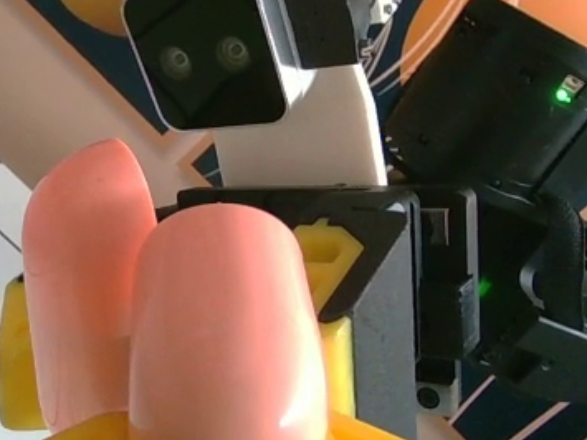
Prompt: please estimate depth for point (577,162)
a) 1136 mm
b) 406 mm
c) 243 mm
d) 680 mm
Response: c

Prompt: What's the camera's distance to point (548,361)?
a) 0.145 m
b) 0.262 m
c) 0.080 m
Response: b

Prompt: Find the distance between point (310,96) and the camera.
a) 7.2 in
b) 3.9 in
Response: a

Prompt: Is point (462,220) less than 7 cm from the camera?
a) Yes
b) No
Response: b

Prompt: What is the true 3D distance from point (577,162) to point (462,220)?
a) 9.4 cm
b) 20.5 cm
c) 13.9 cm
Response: a

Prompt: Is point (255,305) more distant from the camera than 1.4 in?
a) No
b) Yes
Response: b

